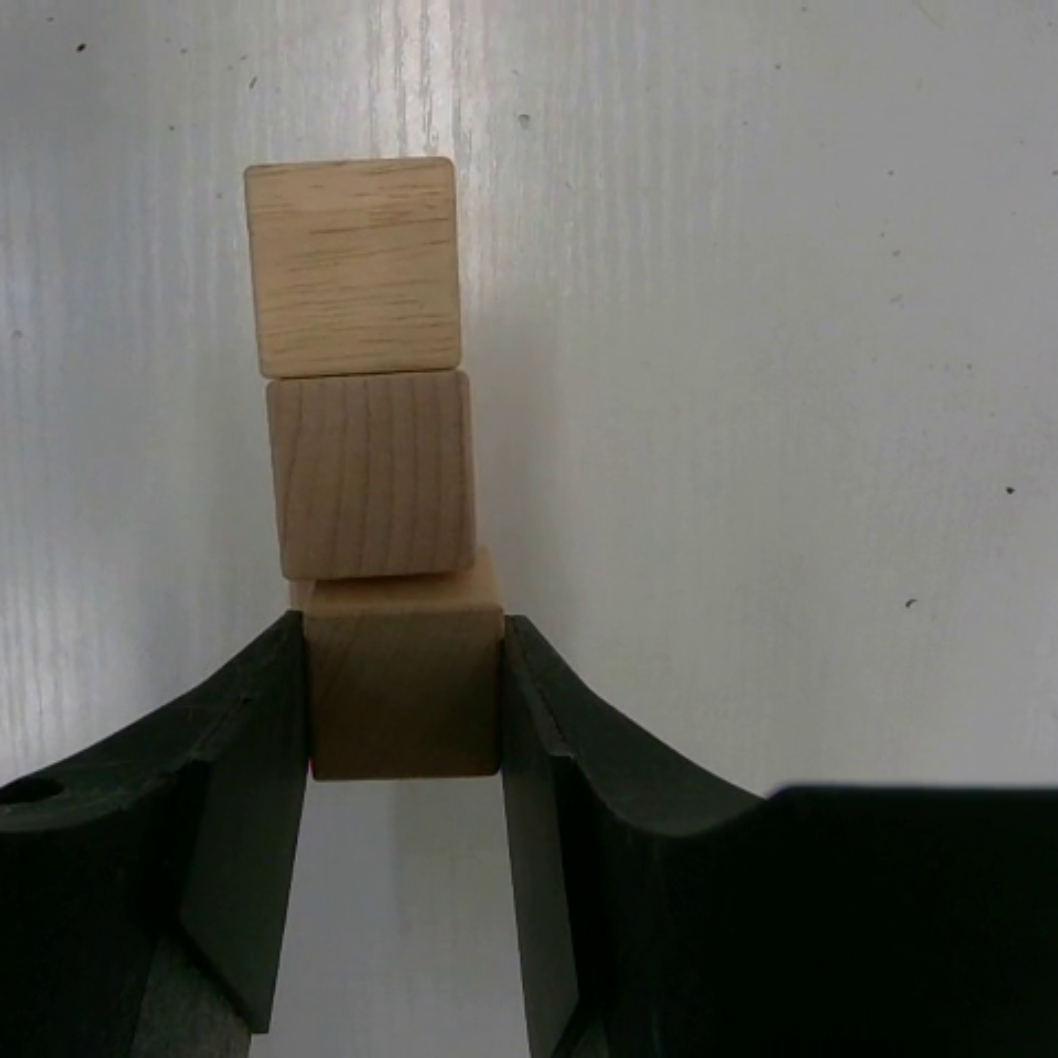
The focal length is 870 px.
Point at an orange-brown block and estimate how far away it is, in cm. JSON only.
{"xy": [373, 468], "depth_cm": 12.8}
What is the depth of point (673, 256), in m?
0.17
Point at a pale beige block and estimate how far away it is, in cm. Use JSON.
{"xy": [355, 263], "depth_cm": 12.2}
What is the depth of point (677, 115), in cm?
16.1
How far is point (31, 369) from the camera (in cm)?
16.5
